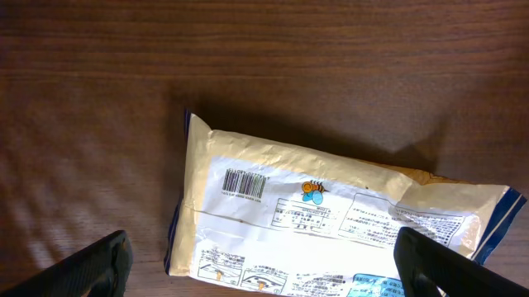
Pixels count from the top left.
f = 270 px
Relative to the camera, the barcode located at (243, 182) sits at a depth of 17 centimetres.
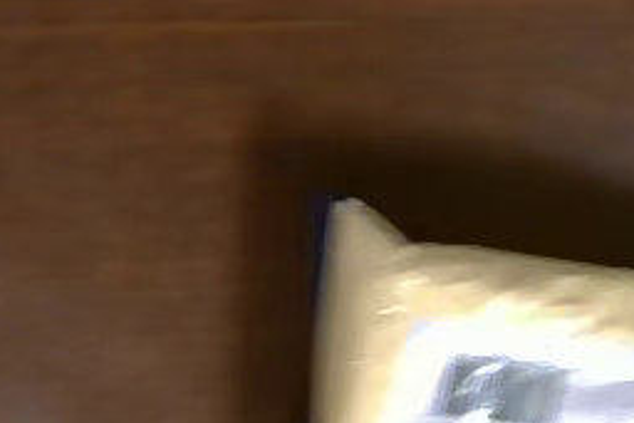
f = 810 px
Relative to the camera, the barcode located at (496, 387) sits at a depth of 17 centimetres.
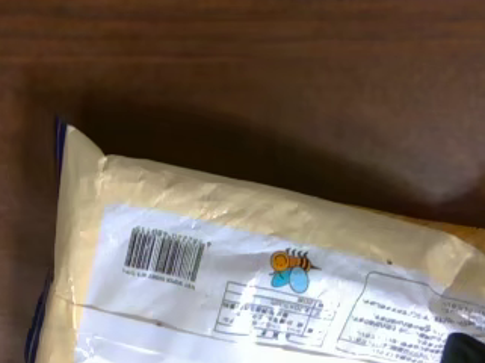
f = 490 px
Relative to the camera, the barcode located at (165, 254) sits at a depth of 17 centimetres.
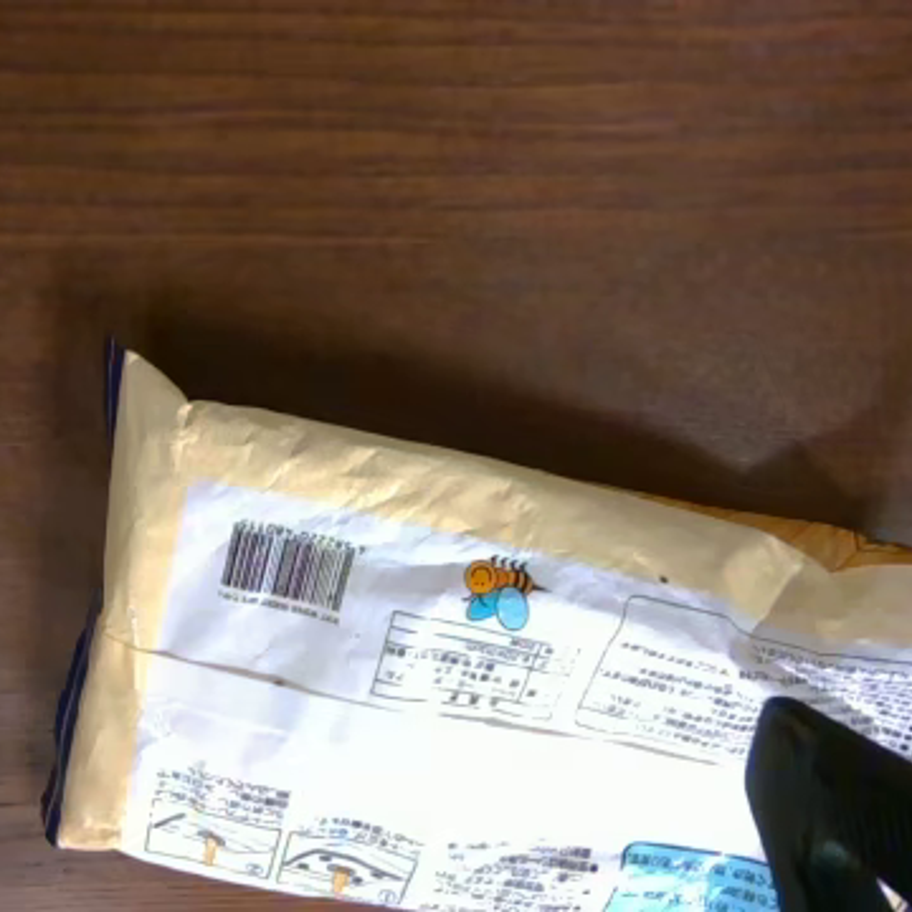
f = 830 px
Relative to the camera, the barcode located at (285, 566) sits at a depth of 17 centimetres.
